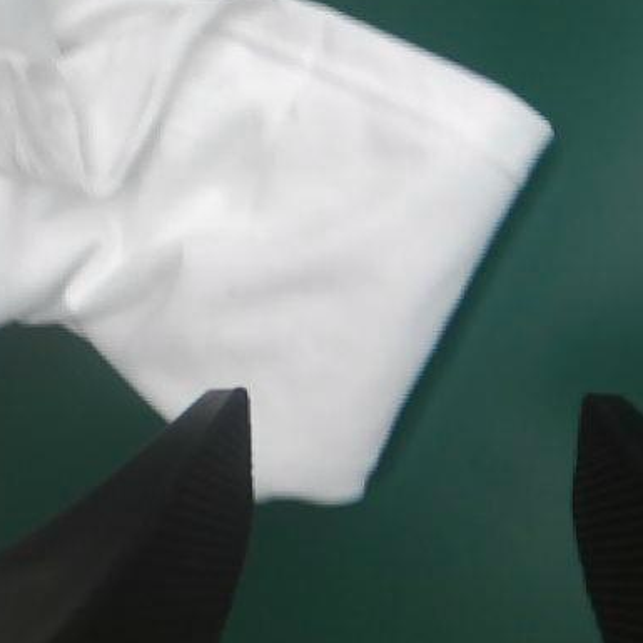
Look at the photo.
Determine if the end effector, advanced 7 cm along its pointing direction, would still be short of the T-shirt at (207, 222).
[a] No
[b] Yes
b
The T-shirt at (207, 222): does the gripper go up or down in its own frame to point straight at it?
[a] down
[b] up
a
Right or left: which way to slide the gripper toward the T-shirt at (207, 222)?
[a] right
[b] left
b
